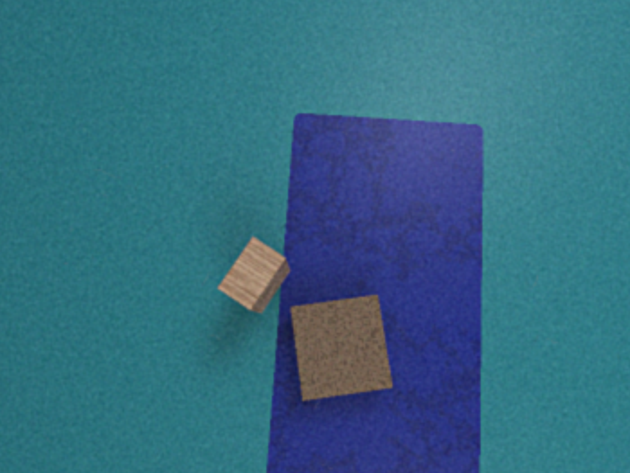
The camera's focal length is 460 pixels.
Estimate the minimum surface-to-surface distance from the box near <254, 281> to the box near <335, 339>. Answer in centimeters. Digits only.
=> 2.7
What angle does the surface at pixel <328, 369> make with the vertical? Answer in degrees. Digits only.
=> 90
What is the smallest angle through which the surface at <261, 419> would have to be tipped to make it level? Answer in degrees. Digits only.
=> 1
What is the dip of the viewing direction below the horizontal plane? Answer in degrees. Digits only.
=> 79
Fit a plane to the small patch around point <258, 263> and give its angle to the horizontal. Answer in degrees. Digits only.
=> 0
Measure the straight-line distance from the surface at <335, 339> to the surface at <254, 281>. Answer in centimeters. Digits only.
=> 11.4
